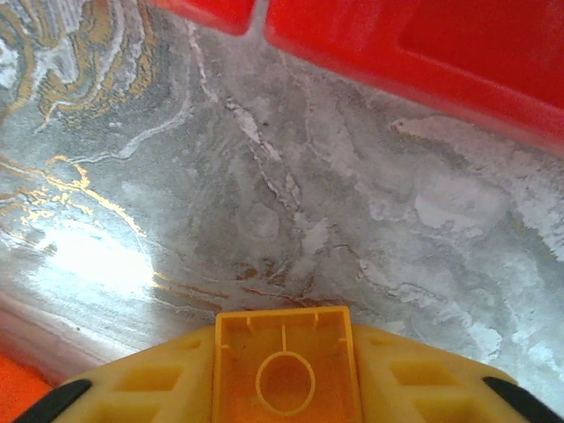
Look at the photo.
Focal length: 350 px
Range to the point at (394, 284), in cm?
It's roughly 9 centimetres from the lens.
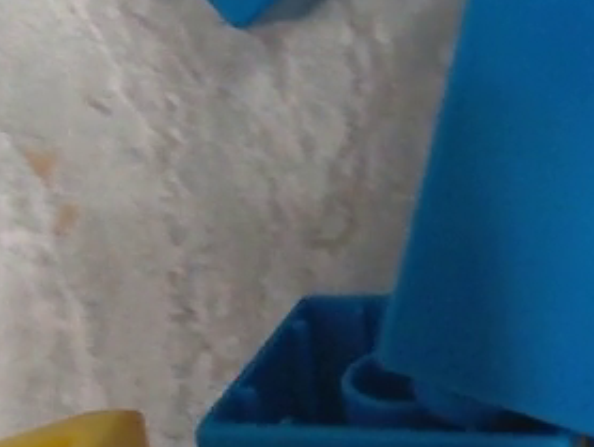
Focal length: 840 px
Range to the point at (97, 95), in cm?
It's roughly 10 centimetres from the lens.
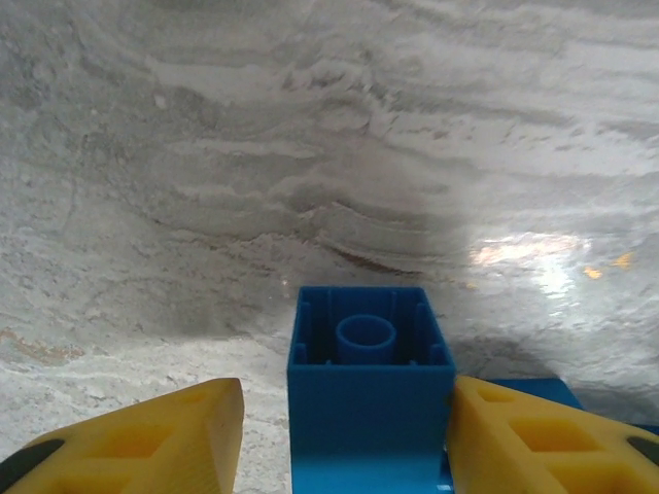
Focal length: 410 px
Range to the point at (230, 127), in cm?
It's roughly 9 centimetres from the lens.
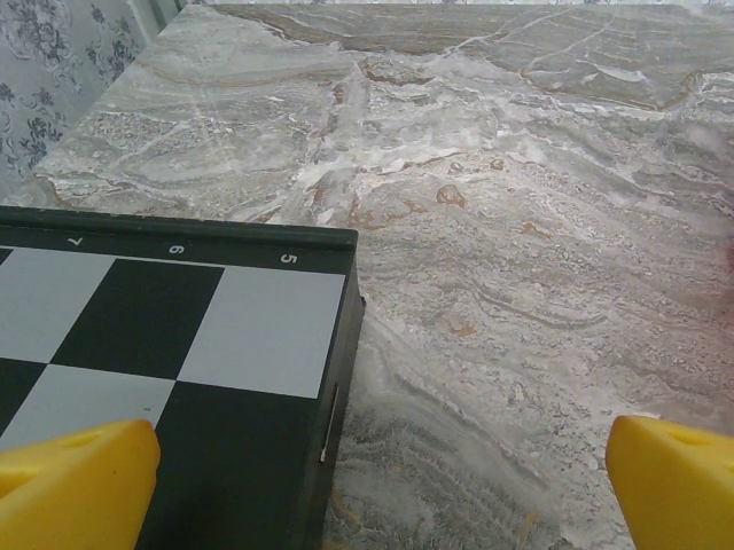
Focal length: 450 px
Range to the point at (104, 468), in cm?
It's roughly 8 centimetres from the lens.
